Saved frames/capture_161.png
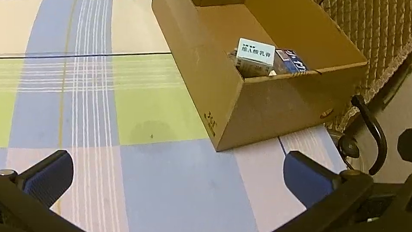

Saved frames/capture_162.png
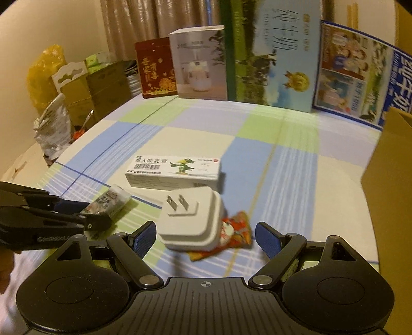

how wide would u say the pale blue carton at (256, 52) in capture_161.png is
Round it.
4 centimetres
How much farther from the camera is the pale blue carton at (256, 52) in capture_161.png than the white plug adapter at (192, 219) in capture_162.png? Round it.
15 centimetres
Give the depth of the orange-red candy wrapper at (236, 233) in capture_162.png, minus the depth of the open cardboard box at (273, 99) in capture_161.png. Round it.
-18 centimetres
